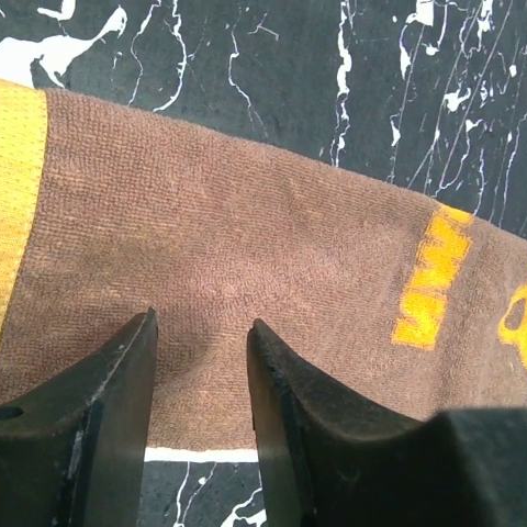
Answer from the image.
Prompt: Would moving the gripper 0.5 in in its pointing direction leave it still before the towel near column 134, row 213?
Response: Yes.

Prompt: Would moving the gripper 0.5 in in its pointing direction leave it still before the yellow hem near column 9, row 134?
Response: Yes.

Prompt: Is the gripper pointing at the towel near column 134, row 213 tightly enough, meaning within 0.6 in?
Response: No.

